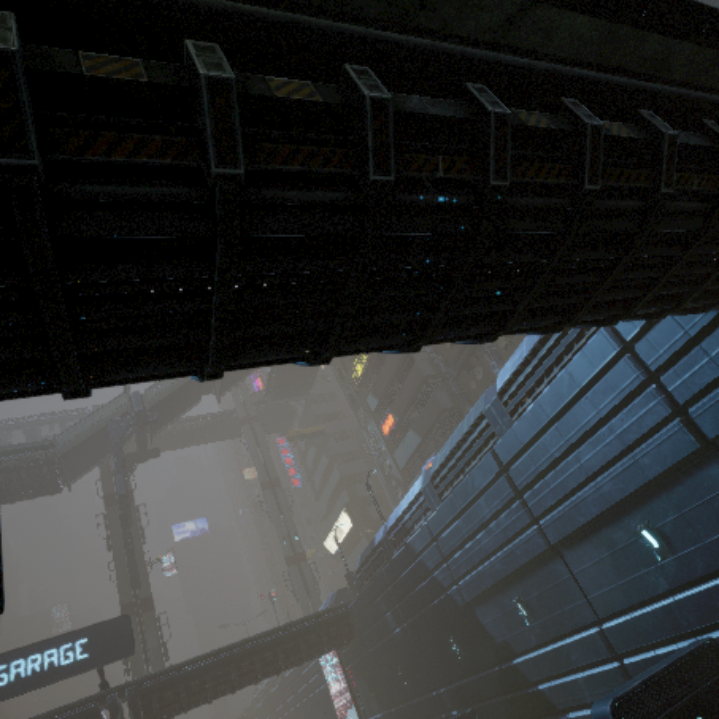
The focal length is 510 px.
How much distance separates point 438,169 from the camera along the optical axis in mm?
4885

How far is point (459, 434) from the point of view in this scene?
1949cm

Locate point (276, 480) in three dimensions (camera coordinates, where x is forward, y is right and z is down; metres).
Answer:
(57.29, -9.39, 14.06)

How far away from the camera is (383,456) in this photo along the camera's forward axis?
156 feet

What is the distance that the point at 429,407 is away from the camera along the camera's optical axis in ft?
122

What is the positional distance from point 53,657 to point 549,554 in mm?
23153

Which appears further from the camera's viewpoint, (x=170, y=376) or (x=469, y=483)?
(x=469, y=483)

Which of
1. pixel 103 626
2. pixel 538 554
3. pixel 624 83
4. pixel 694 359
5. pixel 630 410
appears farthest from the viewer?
pixel 103 626

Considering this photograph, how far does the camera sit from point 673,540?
1164 centimetres

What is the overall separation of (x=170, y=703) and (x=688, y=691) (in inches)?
984

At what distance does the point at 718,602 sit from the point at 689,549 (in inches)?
46.1

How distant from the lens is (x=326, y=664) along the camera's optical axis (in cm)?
3569

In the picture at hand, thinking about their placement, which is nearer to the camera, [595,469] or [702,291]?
[702,291]

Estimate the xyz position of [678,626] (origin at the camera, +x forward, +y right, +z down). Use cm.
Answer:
(1147, 759, 637)

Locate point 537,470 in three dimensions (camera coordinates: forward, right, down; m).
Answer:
(15.05, 5.39, 3.42)

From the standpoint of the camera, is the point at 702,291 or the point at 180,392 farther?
the point at 180,392

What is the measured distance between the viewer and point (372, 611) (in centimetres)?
2710

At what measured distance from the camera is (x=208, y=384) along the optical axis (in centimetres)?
4778

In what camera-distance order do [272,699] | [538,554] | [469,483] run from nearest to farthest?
[538,554], [469,483], [272,699]

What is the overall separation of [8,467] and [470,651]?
1297 inches

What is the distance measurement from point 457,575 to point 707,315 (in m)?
13.4

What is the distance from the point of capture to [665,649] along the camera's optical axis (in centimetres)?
1183

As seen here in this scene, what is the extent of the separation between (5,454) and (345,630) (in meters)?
26.1
